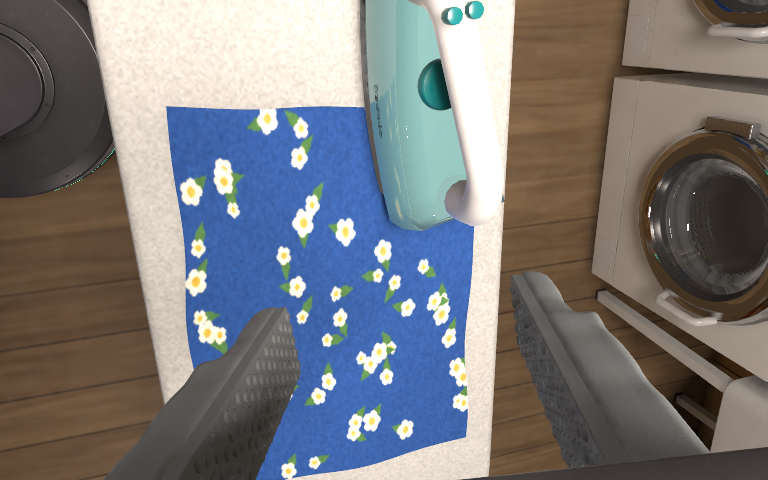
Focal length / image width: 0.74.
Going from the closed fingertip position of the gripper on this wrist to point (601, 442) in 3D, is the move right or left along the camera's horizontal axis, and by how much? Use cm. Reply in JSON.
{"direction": "right", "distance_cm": 2.9}

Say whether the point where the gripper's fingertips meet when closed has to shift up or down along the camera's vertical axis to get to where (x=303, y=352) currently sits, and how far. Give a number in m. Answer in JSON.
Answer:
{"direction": "down", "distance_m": 0.092}

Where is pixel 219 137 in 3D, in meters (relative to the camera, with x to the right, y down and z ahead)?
(-0.146, -0.091, 0.508)

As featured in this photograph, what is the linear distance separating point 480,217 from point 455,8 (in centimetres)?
16.3

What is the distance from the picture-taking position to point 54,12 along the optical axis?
3.119 ft

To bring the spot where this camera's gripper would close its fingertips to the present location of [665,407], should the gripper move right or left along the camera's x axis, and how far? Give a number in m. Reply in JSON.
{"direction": "right", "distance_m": 0.041}

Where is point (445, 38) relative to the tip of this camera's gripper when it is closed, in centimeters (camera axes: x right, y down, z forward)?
(3.7, -16.9, 22.0)

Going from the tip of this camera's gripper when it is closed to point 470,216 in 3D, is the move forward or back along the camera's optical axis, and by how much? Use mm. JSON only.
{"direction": "forward", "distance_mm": 290}

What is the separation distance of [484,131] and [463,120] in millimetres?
18

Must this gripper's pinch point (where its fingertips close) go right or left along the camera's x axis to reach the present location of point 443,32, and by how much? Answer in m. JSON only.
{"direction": "right", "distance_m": 0.036}

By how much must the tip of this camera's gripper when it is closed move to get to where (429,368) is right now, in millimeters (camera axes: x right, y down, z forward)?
(47, 122, 481)

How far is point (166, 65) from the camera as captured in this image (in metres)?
0.478

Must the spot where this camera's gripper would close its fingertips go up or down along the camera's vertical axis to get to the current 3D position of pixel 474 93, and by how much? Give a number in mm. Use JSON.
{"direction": "up", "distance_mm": 133}

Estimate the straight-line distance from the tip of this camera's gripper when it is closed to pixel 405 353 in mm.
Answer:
475

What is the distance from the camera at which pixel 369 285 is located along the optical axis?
604 mm

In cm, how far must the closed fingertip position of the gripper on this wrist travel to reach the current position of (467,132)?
27.1

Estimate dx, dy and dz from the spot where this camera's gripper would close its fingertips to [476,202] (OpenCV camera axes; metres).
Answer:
(0.068, -0.057, 0.272)

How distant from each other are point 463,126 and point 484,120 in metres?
0.016

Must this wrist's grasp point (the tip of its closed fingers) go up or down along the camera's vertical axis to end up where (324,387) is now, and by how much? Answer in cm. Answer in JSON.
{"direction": "down", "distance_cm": 13.5}

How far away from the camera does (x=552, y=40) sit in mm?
1526
